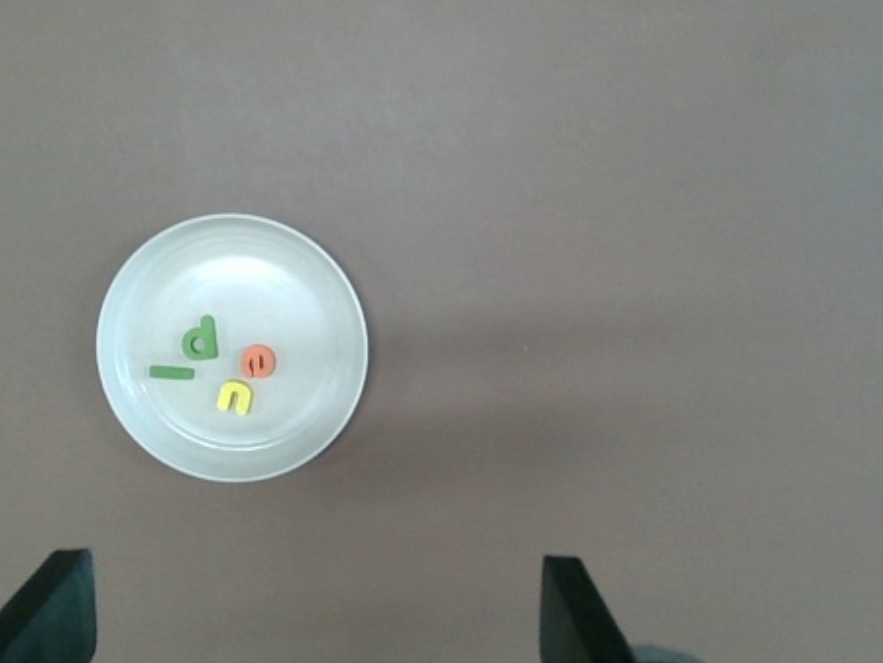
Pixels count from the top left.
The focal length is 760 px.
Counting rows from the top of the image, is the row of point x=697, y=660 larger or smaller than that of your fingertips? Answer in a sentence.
The row number is larger for point x=697, y=660.

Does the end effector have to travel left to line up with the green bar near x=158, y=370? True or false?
True

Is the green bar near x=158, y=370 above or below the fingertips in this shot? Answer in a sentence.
In the shot, the green bar near x=158, y=370 is above the fingertips.

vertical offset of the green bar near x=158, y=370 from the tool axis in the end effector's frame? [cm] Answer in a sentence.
The up/down move of the end effector in its own frame that lines it up with the green bar near x=158, y=370 is 4.6 cm down.

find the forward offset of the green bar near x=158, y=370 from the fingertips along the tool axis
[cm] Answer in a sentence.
The forward distance from the fingertips along the approach axis to the green bar near x=158, y=370 is 41.1 cm.

